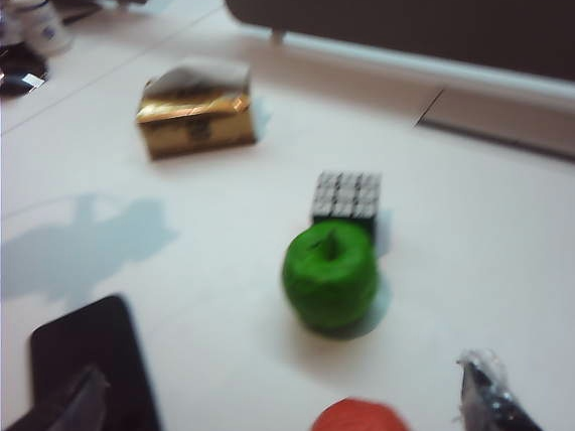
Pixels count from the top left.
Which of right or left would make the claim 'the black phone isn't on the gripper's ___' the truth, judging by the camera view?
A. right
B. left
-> A. right
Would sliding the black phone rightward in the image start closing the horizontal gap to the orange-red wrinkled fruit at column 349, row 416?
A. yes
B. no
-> A. yes
